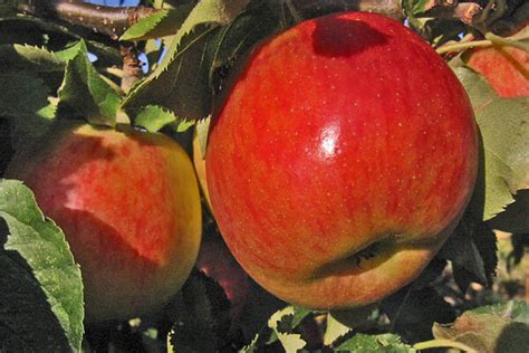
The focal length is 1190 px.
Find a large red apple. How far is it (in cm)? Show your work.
Position in the image: (342, 160)
Edges: (295, 303), (386, 19)
Size in pixels = √((386 − 295)² + (303 − 19)²) = 298 px
True size ≈ 8.2 cm
Distance = focal length × true size ÷ size in pixels = 1190 × 8.2 ÷ 298 = 32.7 cm
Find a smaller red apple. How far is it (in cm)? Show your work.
Position in the image: (118, 212)
Edges: (65, 125), (170, 297)
Size in pixels = √((170 − 65)² + (297 − 125)²) = 202 px
True size ≈ 6.3 cm
Distance = focal length × true size ÷ size in pixels = 1190 × 6.3 ÷ 202 = 37.1 cm
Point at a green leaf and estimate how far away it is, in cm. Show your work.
Position in the image: (87, 88)
Edges: (66, 50), (111, 125)
Size in pixels = √((111 − 66)² + (125 − 50)²) = 87 px
True size ≈ 2.8 cm
Distance = focal length × true size ÷ size in pixels = 1190 × 2.8 ÷ 87 = 38.3 cm
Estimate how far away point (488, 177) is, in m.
0.36
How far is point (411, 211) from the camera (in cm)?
33.0
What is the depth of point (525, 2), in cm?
37.2
